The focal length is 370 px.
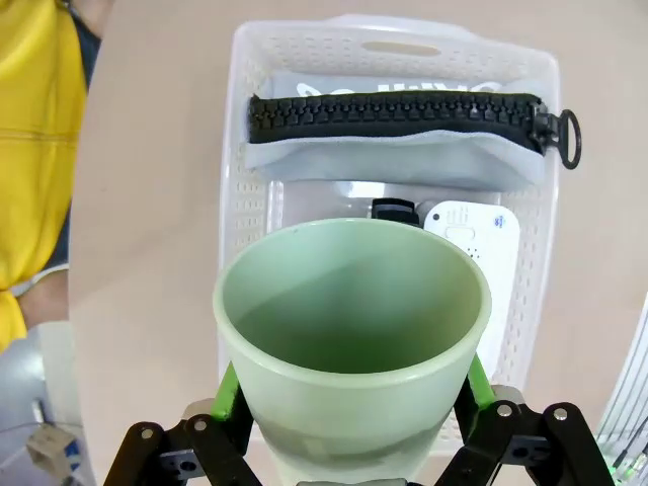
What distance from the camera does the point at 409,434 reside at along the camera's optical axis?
9.0 cm

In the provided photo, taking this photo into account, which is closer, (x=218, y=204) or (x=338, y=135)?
(x=338, y=135)

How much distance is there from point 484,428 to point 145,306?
1.050 feet

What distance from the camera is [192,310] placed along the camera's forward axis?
12.49 inches

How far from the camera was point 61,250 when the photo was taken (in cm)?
40.2

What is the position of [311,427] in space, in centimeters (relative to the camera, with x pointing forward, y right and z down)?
(8.7, -0.3, 4.6)

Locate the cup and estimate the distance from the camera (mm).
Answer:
(349, 335), 151 mm

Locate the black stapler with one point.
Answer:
[393,209]

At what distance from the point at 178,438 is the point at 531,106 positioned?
22.9 centimetres

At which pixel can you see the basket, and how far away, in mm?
(243, 203), 260 mm

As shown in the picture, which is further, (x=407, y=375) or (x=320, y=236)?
(x=320, y=236)

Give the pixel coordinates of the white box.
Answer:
(475, 244)

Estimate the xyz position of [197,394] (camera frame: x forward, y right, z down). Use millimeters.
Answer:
(330, -125, 144)

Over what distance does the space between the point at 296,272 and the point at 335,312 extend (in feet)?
0.087

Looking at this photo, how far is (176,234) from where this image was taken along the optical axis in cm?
30.8

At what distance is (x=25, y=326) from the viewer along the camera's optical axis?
0.353 m

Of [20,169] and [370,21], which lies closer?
[370,21]

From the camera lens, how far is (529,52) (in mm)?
190

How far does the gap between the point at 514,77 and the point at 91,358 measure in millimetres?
480

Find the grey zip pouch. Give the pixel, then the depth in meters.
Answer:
(395, 138), 0.187 meters

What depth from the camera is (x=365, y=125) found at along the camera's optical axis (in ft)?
0.612

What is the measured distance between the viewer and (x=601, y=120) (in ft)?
0.854
